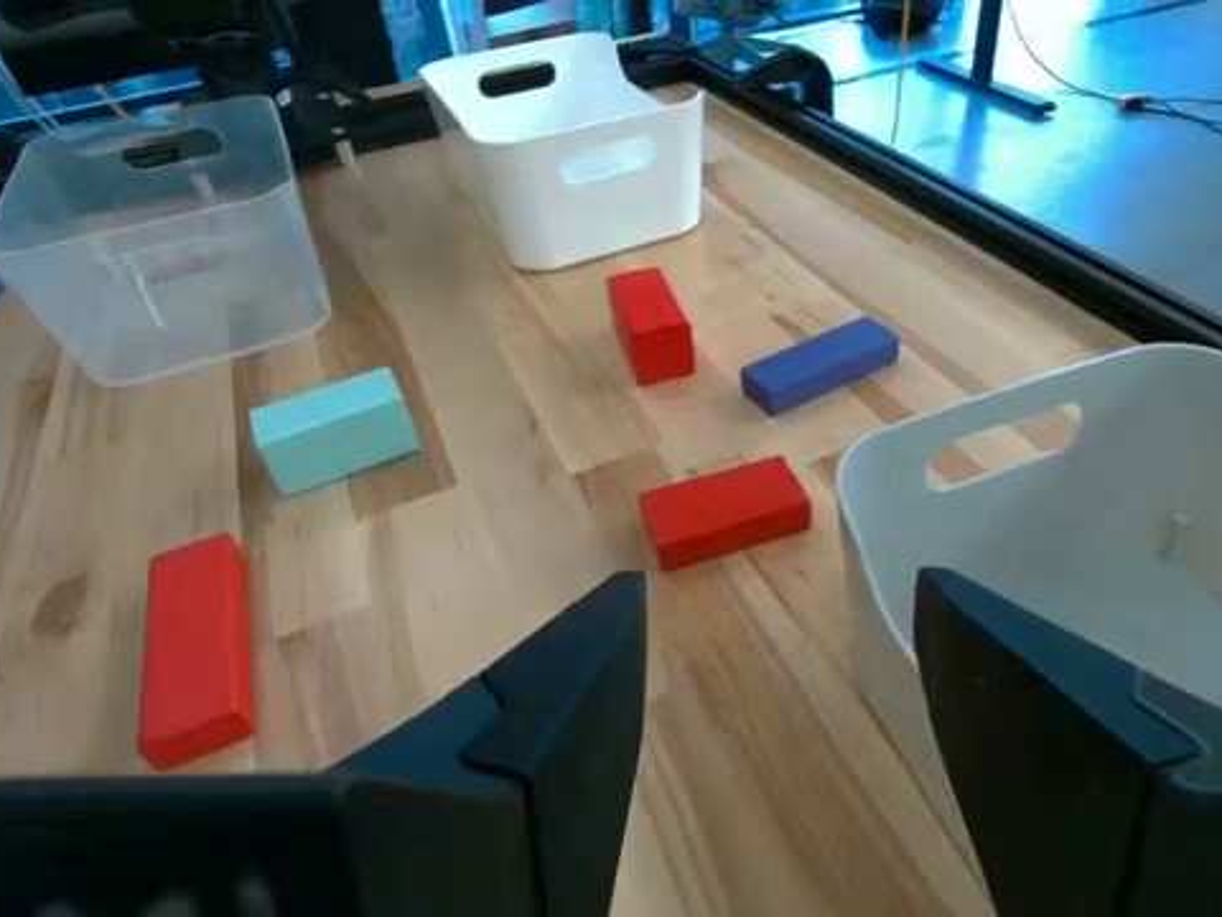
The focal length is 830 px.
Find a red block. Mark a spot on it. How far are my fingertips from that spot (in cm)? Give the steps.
Where the fingertips would meet: pixel (794, 602), depth ~ 10.9 cm
Red block: pixel (711, 513), depth ~ 30.9 cm
Ahead = object depth - fingertip depth = 30.9 - 10.9 = 20.0 cm
Right of the fingertips ~ -1.2 cm
Down from the fingertips ~ 0.1 cm
Distance = sqrt(ahead**2 + right**2 + down**2) = sqrt(20.0**2 + (-1.2)**2 + 0.1**2) = 20.0 cm
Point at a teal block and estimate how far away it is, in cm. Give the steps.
Pixel: (337, 429)
Edges: (319, 389), (347, 474)
Apparent size = sqrt((347 - 319)**2 + (474 - 389)**2) = 89 px
True size ~ 3.8 cm
Depth = focal length * true size / apparent size = 830 * 3.8 / 89 = 35.4 cm
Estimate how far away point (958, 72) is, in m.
3.416
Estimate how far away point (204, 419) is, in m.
0.398
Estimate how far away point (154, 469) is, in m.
0.372
